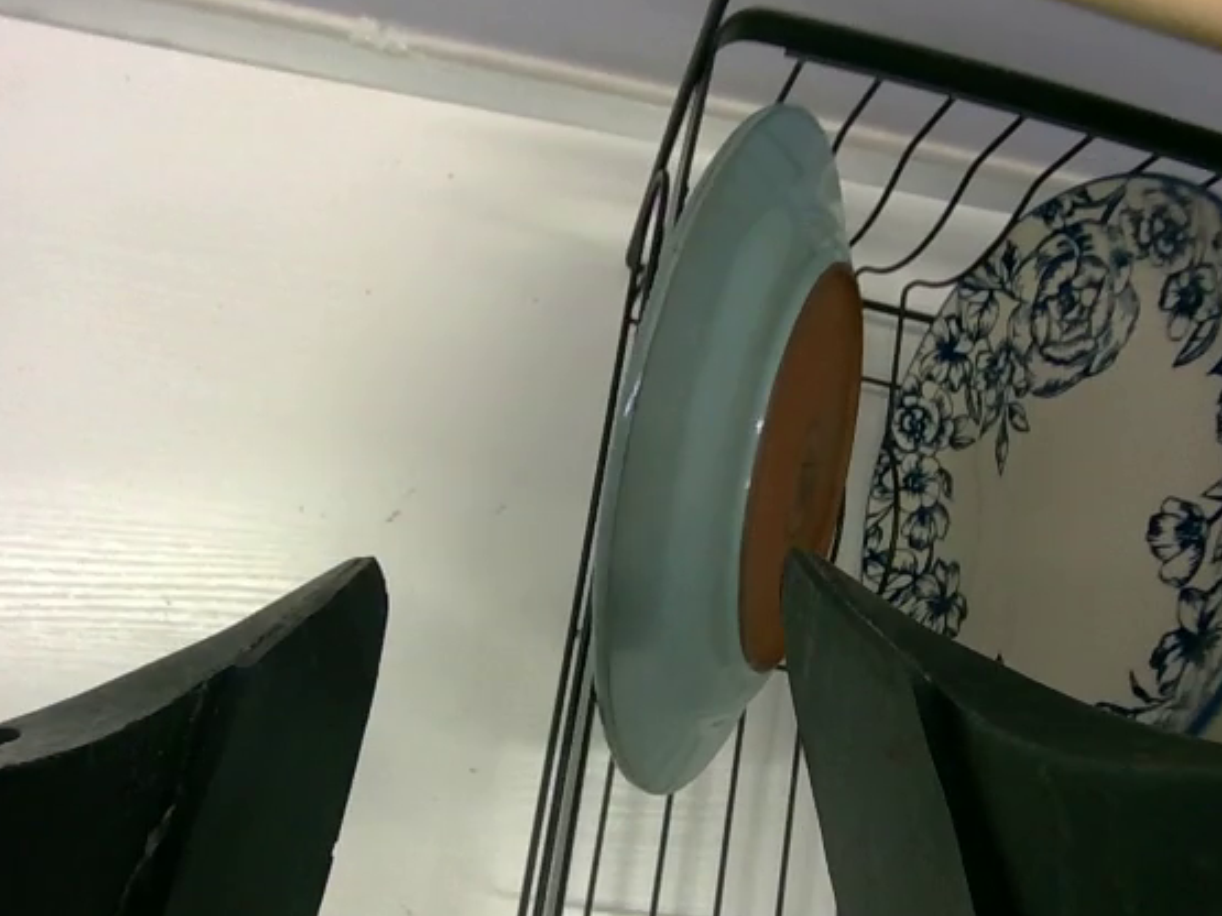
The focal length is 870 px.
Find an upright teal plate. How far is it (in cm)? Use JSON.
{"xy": [707, 430], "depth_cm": 21.0}
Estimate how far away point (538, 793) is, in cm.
34.7
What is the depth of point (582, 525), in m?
0.372
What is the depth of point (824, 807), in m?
0.125
